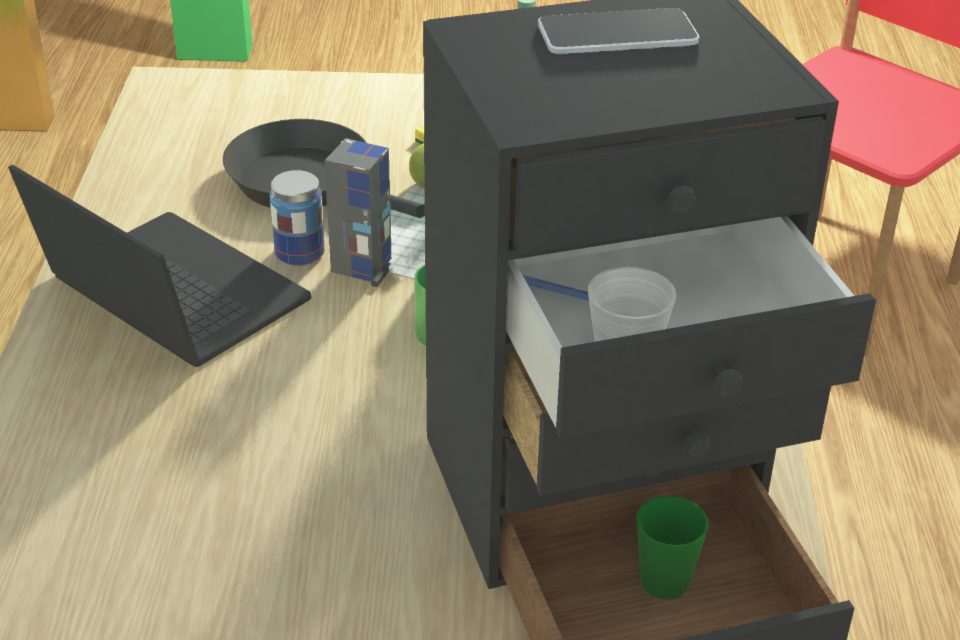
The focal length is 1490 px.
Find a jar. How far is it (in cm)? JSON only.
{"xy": [297, 217], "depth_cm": 220.1}
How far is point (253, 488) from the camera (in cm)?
187.2
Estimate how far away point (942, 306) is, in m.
3.393
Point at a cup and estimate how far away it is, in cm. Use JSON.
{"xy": [669, 561], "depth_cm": 166.4}
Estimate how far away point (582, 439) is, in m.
1.485
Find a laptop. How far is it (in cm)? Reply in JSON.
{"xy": [141, 279], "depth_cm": 199.6}
